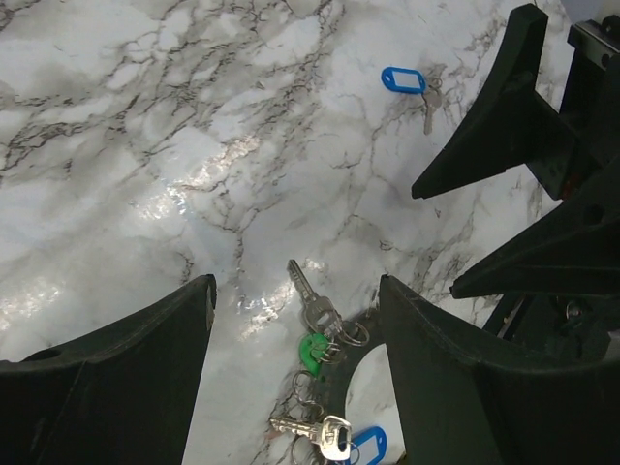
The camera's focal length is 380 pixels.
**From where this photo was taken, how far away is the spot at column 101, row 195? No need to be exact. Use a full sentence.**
The spot at column 101, row 195 is at a depth of 21 centimeters.

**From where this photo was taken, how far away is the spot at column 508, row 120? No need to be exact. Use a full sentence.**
The spot at column 508, row 120 is at a depth of 22 centimeters.

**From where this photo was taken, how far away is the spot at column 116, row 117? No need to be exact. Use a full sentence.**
The spot at column 116, row 117 is at a depth of 22 centimeters.

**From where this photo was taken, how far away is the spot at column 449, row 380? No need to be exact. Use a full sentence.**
The spot at column 449, row 380 is at a depth of 8 centimeters.

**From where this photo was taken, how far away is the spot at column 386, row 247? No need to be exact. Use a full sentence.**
The spot at column 386, row 247 is at a depth of 30 centimeters.

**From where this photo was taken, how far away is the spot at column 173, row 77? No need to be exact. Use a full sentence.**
The spot at column 173, row 77 is at a depth of 24 centimeters.

